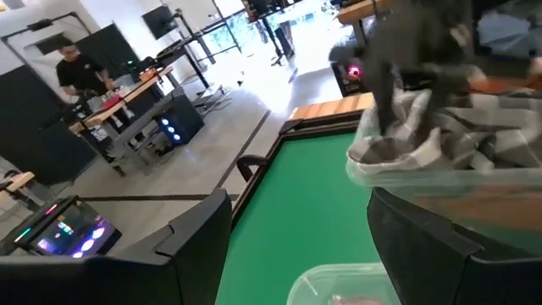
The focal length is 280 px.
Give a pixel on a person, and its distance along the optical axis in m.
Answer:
(80, 72), 3.069 m

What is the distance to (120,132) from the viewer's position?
322.5 cm

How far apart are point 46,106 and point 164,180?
2229mm

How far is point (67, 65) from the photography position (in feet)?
9.942

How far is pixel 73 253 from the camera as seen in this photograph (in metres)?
2.218

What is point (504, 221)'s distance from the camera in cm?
30.6

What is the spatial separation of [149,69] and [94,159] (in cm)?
183.7

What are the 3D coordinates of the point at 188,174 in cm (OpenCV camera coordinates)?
(-87.8, 19.9, 282.0)

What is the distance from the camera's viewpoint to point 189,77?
4.213m

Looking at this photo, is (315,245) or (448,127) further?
(315,245)

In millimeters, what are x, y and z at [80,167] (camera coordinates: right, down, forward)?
(-2924, 191, 4097)

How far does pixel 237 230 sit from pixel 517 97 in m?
0.494

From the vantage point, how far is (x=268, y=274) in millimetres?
455

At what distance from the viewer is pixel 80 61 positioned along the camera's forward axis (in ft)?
9.974

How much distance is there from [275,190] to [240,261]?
18.1 cm

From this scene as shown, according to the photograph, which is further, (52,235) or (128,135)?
(128,135)

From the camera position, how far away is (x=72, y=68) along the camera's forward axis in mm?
3046

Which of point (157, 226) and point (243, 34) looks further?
point (243, 34)
